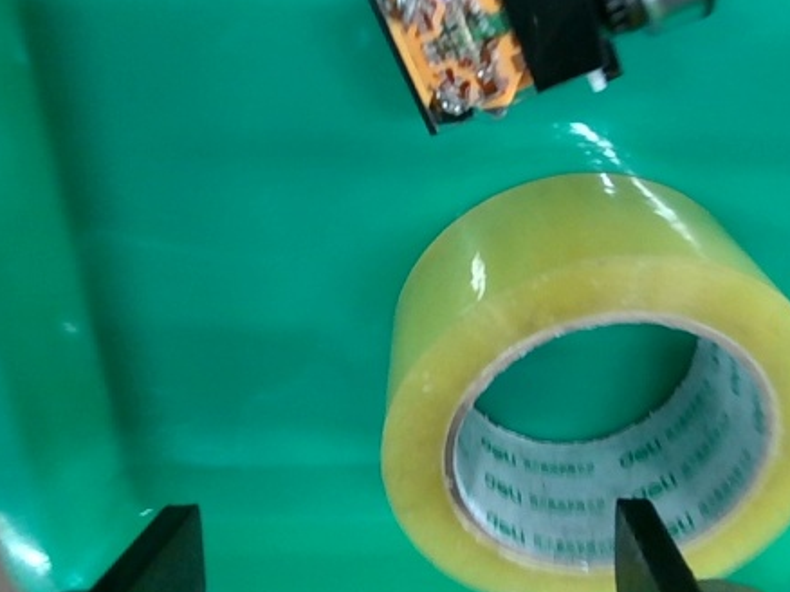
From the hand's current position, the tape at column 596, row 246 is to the right.
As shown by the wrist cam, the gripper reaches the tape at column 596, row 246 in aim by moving up.
